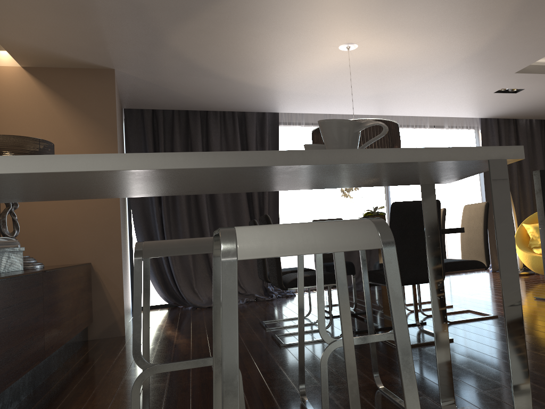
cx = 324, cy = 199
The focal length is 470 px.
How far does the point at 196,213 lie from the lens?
20.2ft

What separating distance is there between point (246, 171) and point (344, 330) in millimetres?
505

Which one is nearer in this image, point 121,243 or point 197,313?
point 121,243

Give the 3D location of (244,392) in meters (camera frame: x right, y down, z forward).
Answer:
(-0.41, 0.99, 2.41)

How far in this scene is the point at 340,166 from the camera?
1.31 m

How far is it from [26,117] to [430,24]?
3673mm

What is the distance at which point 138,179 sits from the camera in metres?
1.28

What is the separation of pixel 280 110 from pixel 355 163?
5.20m

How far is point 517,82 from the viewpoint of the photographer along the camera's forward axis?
5.84m

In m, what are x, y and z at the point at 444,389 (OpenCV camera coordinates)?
(0.50, 0.79, 1.95)

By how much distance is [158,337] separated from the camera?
408 centimetres

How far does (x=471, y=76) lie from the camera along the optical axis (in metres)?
5.46

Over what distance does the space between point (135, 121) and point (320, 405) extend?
196 inches

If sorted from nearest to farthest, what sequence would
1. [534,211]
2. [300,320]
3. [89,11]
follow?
[300,320] < [89,11] < [534,211]

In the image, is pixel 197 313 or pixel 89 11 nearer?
pixel 89 11

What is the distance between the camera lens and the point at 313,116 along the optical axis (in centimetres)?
709

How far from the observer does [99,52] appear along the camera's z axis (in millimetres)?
4081

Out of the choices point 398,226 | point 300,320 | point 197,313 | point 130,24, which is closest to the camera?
point 300,320

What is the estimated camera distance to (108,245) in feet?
14.1

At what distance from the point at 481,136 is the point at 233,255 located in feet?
24.8

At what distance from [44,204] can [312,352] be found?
281 cm

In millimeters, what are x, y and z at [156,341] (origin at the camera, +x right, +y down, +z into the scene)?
(-1402, 1182, 3920)
